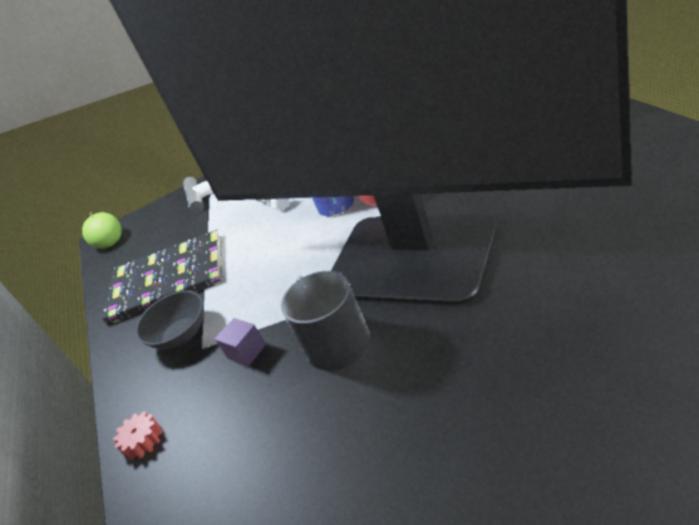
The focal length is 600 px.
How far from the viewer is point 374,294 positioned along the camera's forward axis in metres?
0.79

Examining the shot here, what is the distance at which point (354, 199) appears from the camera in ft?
3.25

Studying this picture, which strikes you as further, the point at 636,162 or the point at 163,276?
the point at 163,276

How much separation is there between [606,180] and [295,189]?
0.39 meters

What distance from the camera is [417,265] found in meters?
0.81

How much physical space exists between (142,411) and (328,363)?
10.20 inches

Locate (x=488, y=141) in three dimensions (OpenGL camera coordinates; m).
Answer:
(0.154, 0.134, -0.664)

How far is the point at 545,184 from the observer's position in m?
0.68

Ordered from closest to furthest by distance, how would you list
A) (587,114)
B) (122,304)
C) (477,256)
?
(587,114) < (477,256) < (122,304)

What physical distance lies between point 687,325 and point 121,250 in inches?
36.17

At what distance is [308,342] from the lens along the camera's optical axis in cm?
70.5

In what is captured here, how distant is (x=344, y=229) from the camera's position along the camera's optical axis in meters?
0.94

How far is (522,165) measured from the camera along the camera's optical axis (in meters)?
0.67

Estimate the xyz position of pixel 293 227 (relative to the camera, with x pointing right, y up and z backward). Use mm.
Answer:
(-94, 57, -991)

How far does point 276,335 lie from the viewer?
808 millimetres

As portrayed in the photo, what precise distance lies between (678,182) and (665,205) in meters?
0.05
